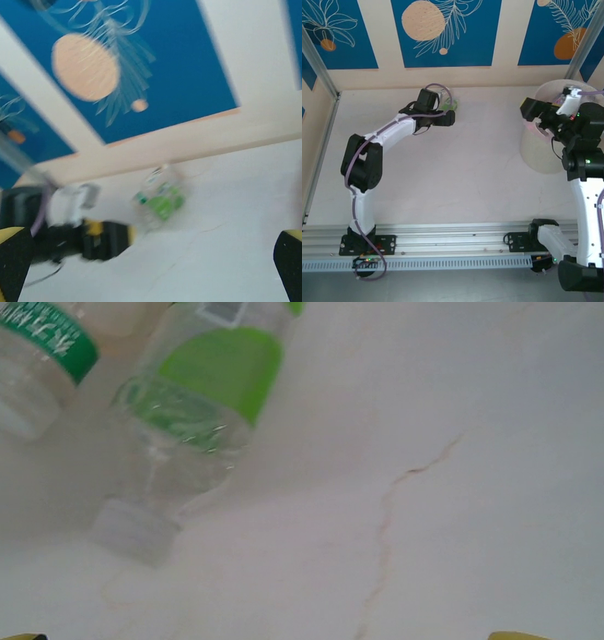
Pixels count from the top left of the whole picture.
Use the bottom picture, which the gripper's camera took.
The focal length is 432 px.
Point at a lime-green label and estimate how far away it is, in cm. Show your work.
Position in the image: (205, 375)
Edges: (188, 340), (271, 385)
Size in pixels = sqrt((271 - 188)^2 + (385 - 340)^2) = 94 px
Real size ≈ 3.9 cm
Distance = focal length * real size / size in pixels = 432 * 3.9 / 94 = 17.9 cm
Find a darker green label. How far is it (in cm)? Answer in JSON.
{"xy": [48, 332], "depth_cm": 16.8}
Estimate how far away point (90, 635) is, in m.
0.19
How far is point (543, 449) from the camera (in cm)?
26.9
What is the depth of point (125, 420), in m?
0.17
